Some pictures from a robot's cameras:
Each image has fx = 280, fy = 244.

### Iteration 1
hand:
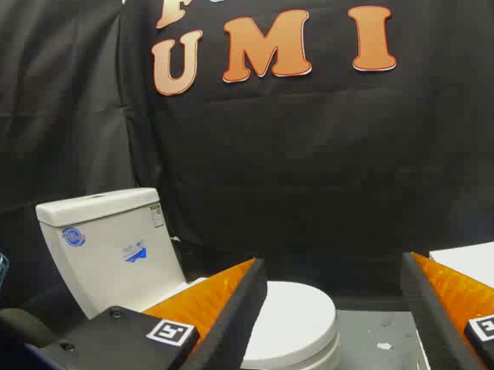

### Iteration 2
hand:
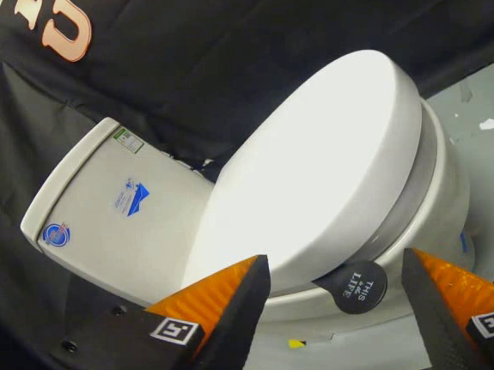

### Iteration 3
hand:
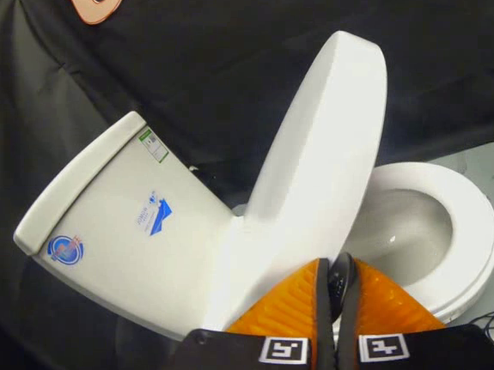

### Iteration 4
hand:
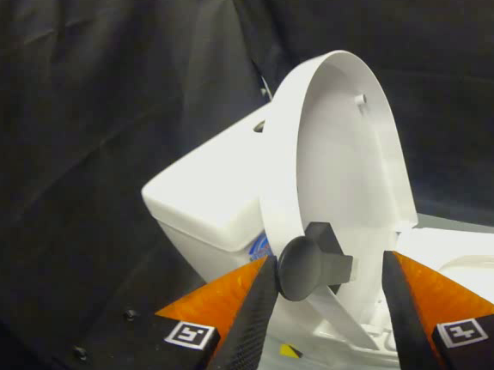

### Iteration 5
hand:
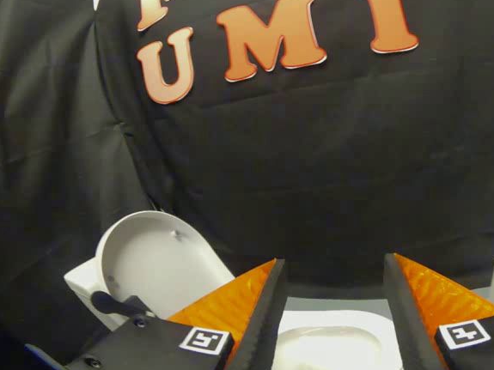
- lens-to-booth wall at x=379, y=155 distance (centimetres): 95.4
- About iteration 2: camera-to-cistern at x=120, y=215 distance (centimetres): 51.2
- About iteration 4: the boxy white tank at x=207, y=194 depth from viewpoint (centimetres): 24.2
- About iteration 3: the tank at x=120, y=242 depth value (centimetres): 42.2
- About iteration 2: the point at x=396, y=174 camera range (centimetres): 16.9
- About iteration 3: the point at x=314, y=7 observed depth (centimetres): 71.9
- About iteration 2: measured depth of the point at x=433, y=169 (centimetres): 17.9
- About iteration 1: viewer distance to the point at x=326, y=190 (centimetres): 117.2
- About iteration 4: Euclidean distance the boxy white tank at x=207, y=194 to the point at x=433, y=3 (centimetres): 94.1
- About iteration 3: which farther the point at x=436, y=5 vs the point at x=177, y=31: point at x=177, y=31
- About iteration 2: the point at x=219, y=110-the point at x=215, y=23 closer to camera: point at x=215, y=23
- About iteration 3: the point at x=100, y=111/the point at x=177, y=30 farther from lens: point at x=100, y=111
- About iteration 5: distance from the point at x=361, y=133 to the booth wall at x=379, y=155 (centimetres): 12.3
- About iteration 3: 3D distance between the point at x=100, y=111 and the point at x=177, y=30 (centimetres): 63.2
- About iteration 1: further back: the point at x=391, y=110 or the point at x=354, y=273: point at x=354, y=273
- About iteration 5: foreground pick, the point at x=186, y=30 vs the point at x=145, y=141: point at x=186, y=30
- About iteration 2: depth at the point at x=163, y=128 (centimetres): 151.1
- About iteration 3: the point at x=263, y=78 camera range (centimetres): 98.8
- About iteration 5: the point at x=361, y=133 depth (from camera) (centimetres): 94.4
